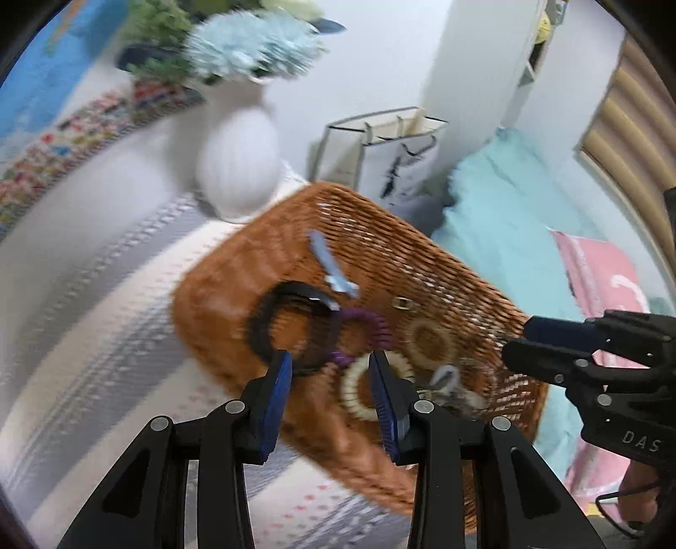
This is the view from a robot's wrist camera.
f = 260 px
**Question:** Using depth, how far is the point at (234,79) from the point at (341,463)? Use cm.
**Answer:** Roughly 25.5 cm

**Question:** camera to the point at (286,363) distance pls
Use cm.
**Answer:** Roughly 11.2 cm

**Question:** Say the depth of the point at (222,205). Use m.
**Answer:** Roughly 0.250 m

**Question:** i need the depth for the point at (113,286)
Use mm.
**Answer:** Roughly 212 mm

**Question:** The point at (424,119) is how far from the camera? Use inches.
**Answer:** Roughly 19.1 in

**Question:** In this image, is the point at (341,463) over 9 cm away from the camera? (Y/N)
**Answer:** Y

